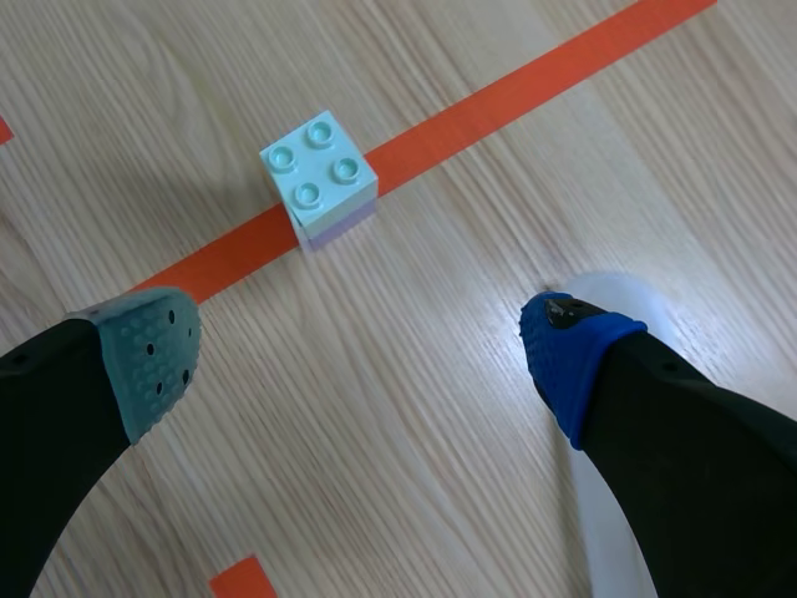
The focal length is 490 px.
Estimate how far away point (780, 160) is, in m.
0.23
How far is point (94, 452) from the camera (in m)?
0.09
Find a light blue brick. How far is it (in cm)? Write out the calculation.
Location: (321, 177)
Opposite edges: (282, 198), (358, 150)
Apparent size = sqrt((358 - 282)**2 + (198 - 150)**2) = 90 px
True size ~ 3.1 cm
Distance = focal length * true size / apparent size = 490 * 3.1 / 90 = 16.9 cm
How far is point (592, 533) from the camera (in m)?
0.20
